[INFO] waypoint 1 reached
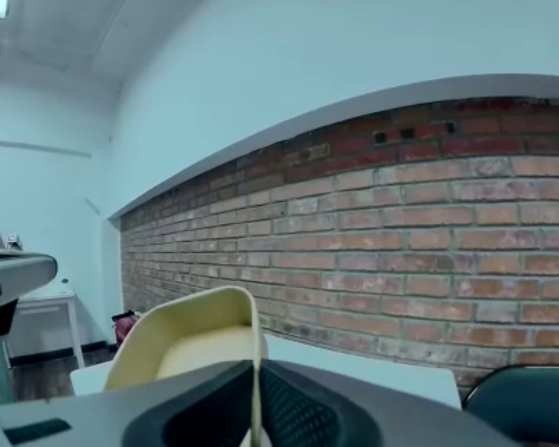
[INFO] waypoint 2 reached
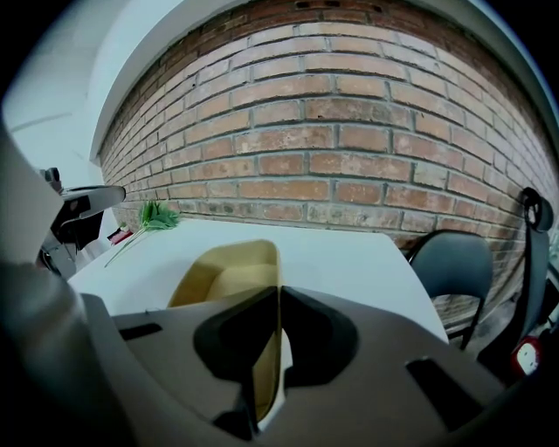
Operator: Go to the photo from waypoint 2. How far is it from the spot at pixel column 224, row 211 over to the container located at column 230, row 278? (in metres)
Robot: The segment joining the spot at pixel column 224, row 211 and the container located at column 230, row 278 has a length of 0.270 m.
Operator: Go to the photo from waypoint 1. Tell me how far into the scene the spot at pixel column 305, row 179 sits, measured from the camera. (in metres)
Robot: The spot at pixel column 305, row 179 has a depth from the camera of 0.686 m.
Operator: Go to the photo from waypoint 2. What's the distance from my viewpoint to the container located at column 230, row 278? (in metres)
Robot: Measured from the camera, the container located at column 230, row 278 is 0.161 m away.
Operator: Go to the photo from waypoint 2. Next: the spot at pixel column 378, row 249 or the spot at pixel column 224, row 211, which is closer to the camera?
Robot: Between the spot at pixel column 378, row 249 and the spot at pixel column 224, row 211, the lens is nearest to the spot at pixel column 378, row 249.
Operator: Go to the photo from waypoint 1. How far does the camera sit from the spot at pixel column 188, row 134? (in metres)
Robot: From where the picture was taken, the spot at pixel column 188, row 134 is about 0.857 m away.
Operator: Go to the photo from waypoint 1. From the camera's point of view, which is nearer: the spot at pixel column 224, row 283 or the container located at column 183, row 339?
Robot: The spot at pixel column 224, row 283 and the container located at column 183, row 339 differ in depth, and the closer of them is the container located at column 183, row 339.
